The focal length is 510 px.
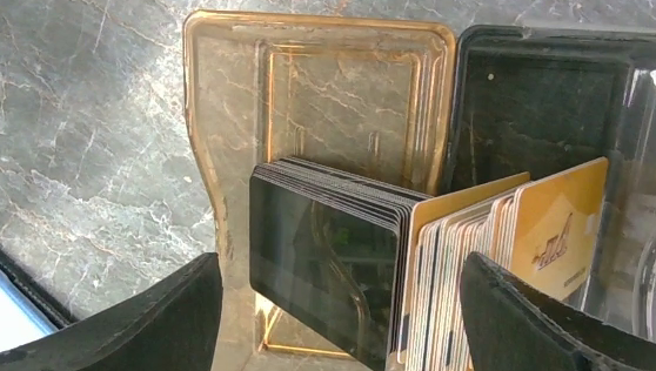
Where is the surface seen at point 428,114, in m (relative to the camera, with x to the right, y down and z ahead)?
(0.042, -0.030, 0.214)

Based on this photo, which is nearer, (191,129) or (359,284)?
(359,284)

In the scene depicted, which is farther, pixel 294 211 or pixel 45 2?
pixel 45 2

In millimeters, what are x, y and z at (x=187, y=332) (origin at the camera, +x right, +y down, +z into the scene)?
(-32, 34, 115)

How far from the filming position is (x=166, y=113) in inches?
9.05

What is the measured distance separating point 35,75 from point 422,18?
17.3 cm

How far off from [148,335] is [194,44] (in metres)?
0.15

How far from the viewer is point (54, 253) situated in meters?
0.26

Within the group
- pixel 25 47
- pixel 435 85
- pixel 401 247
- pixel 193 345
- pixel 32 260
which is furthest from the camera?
pixel 32 260

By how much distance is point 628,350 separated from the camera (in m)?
0.07

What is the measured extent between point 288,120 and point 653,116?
15.0 centimetres

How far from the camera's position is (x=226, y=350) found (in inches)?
9.93

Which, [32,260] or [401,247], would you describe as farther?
[32,260]

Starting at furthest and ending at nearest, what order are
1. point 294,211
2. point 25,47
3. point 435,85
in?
point 25,47
point 435,85
point 294,211

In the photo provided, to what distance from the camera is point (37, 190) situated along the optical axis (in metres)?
0.25

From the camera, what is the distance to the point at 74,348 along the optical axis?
0.08m

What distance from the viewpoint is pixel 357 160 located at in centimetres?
22.3

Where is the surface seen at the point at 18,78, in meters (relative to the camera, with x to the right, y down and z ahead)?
(-0.140, -0.049, 0.236)

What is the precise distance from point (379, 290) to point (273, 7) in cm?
12.4

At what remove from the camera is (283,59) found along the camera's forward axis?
0.712 ft

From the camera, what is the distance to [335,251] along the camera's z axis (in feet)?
0.58

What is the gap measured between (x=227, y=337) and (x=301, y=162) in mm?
99

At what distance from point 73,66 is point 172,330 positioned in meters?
0.17
